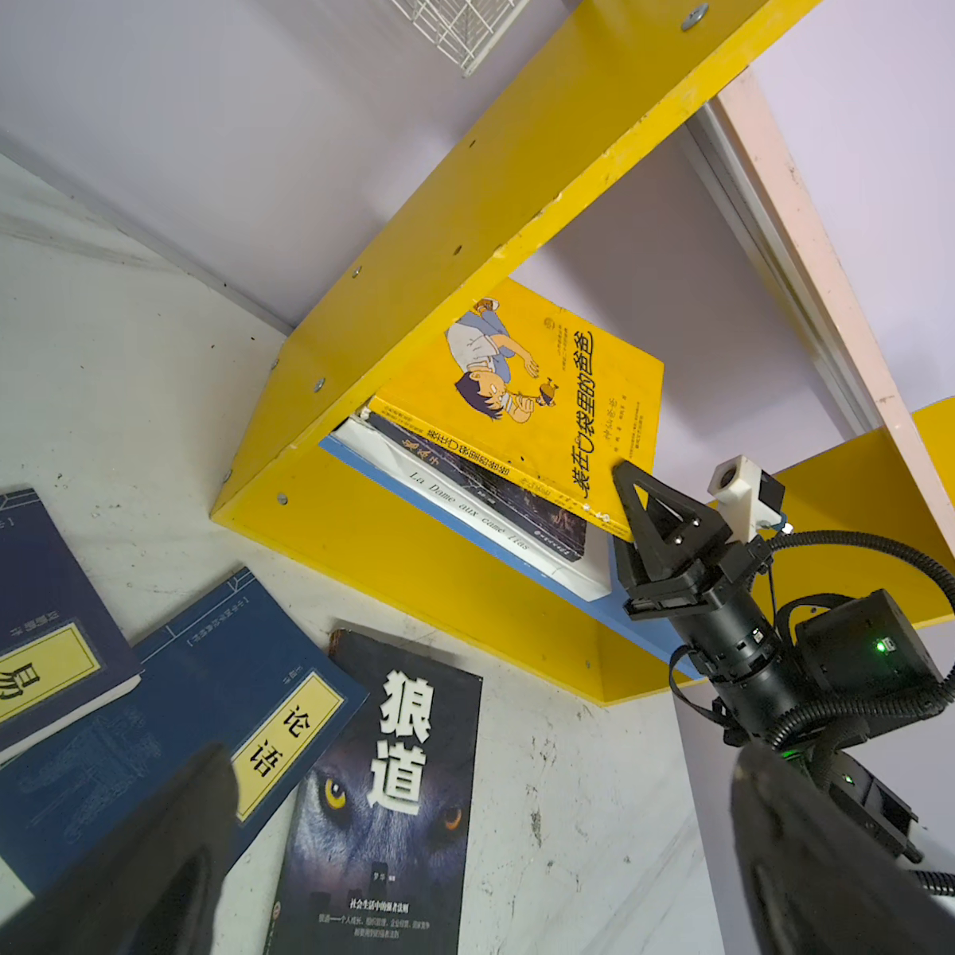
(1) With a barrier placed midway between the yellow cartoon book at (528, 392) and the dark-blue portrait book at (242, 684), which side of it in the image, left or right, would the arm reach to grab the dark-blue portrait book at (242, 684)? Format: JSON
Solution: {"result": "left"}
(2) Facing the same way as the lens, would the dark-blue portrait book at (242, 684) be off to your right or left? Format: JSON
Solution: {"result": "left"}
(3) Sweeping upward from the bottom border of the picture, would the dark-blue portrait book at (242, 684) be reached before the yellow cartoon book at (528, 392)? Format: JSON
Solution: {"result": "yes"}
